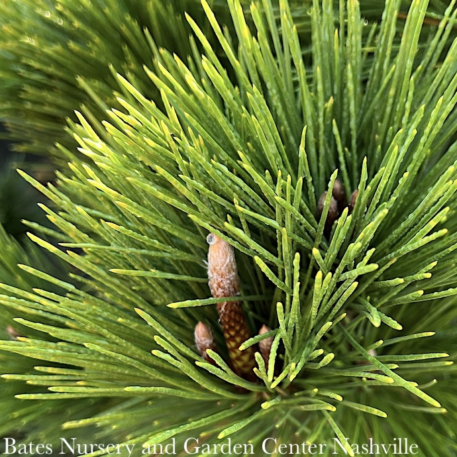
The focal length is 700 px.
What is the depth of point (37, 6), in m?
0.228
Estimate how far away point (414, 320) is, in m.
0.217
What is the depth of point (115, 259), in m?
0.194
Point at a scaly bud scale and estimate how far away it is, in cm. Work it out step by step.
Position in the image: (229, 308)
Opposite edges: (212, 233), (245, 376)
Size in pixels = √((245 − 212)² + (376 − 233)²) = 147 px
Real size ≈ 3.8 cm
Distance from the camera = focal length × real size ÷ size in pixels = 700 × 3.8 ÷ 147 = 18.1 cm
